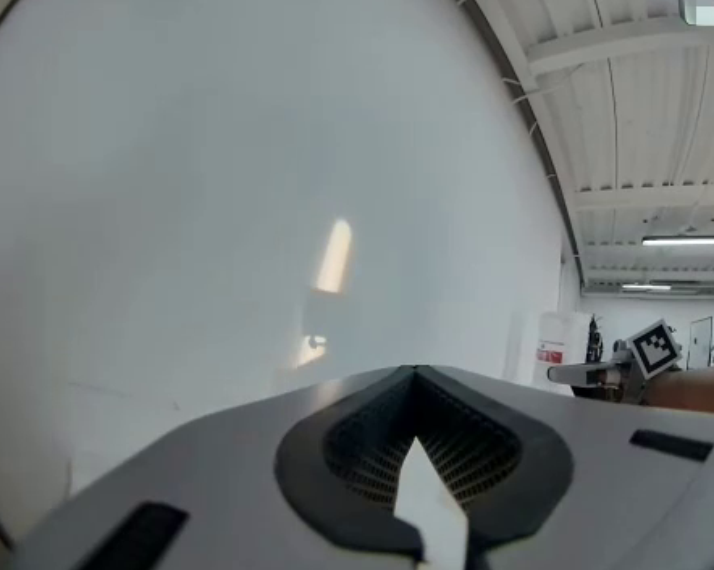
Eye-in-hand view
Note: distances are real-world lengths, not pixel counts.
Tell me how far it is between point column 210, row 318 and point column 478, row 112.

128.7 centimeters

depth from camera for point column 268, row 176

42.7 centimeters

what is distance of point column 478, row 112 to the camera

88.6 centimeters

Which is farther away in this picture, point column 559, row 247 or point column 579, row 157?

Point column 559, row 247

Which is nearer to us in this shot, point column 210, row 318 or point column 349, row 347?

Point column 210, row 318

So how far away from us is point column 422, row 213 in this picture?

68.8 centimeters

